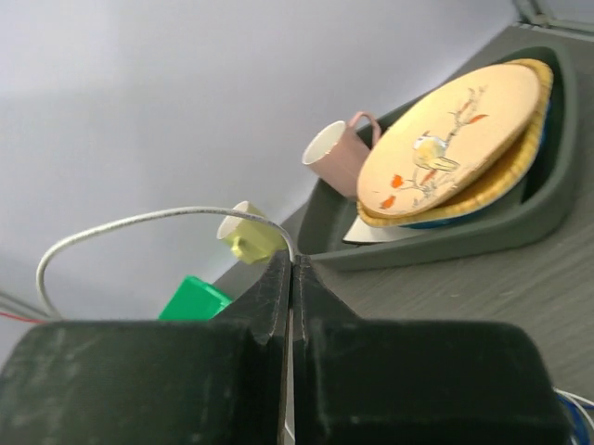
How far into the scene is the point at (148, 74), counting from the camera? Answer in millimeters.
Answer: Looks like 619 mm.
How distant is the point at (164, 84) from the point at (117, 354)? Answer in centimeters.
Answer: Around 68.4 cm, point to point.
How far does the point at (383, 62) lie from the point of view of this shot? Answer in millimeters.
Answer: I'd say 626 mm.
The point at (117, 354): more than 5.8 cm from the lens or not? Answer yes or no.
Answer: no
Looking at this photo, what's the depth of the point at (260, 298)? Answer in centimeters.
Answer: That's 9.6 cm.
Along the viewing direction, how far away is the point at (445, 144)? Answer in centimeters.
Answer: That's 37.7 cm.
